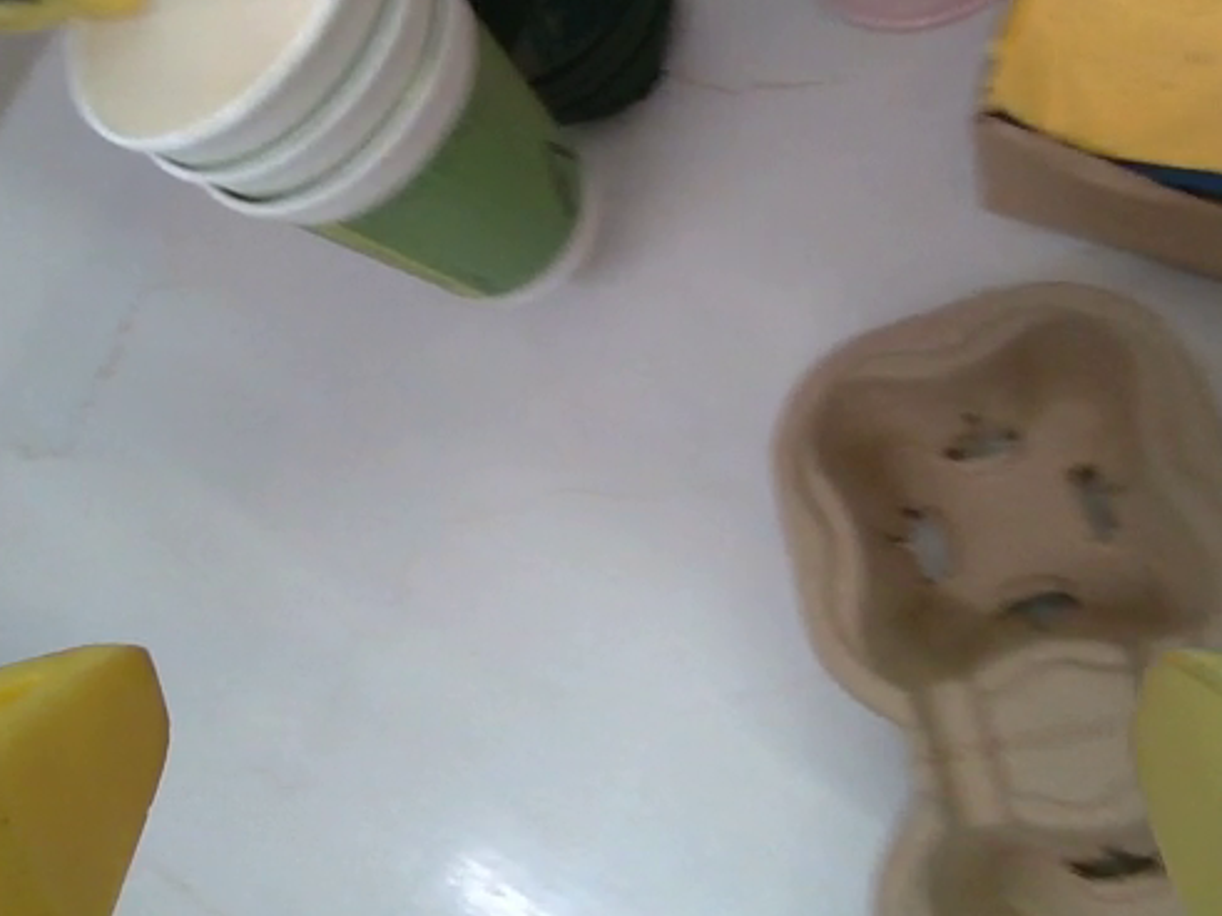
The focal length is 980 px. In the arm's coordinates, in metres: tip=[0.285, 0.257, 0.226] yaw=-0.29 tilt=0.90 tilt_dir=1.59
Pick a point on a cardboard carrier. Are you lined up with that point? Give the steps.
Cardboard carrier: at (1011, 499)
Going straight down, the gripper lands at: (882, 719)
Error right in the picture ≈ 0.035 m
Error up in the picture ≈ 0.060 m
Picture right, in the arm's axes = (cos(yaw), sin(yaw)) = (cos(-0.29), sin(-0.29)) = (0.958, -0.286)
Picture up, in the arm's axes = (-sin(yaw), cos(yaw)) = (0.286, 0.958)
Move = error right × picture right + error up × picture up = 0.035 × (0.958, -0.286) + 0.060 × (0.286, 0.958) = (0.051, 0.047) m
New position = tip + move = (0.285, 0.257) + (0.051, 0.047) = (0.336, 0.304) m
Length of the move = √(0.051² + 0.047²) = 0.069 m
Lined up (within 0.02 m)? 0.069 ≥ 0.02, so no
